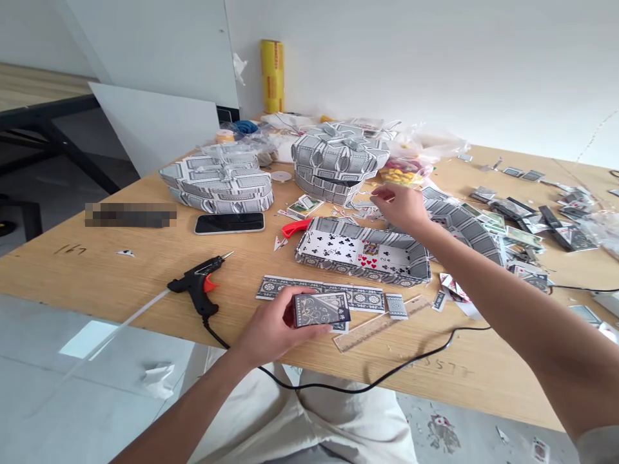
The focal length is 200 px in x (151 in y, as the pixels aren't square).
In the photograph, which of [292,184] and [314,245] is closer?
[314,245]

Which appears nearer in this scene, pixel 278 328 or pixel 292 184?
pixel 278 328

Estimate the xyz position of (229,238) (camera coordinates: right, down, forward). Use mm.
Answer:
(-181, 19, 461)

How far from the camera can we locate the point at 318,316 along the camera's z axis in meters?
0.309

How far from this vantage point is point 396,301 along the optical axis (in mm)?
382

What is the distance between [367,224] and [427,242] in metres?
0.255

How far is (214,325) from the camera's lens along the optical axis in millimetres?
336

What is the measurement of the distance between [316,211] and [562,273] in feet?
2.086

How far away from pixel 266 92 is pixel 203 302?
122.0 cm

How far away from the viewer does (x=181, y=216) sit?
1.622 ft

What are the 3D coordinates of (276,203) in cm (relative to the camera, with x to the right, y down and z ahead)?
(-9.1, -10.5, 56.7)

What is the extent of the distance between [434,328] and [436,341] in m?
0.028

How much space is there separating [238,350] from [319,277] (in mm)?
202

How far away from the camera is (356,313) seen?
14.44 inches

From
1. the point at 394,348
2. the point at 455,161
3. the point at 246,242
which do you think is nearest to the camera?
the point at 394,348

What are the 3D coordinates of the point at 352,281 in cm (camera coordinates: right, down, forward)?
(8.8, 13.4, 40.9)

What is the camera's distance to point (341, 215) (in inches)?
21.63

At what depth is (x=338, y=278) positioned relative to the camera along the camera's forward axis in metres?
0.412

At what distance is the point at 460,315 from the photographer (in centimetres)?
37.9

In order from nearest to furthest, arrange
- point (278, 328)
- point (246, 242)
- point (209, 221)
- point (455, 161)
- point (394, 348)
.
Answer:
point (278, 328) → point (394, 348) → point (246, 242) → point (209, 221) → point (455, 161)

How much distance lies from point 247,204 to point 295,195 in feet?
0.560

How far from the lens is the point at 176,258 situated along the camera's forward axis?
16.39 inches

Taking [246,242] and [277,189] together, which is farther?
[277,189]
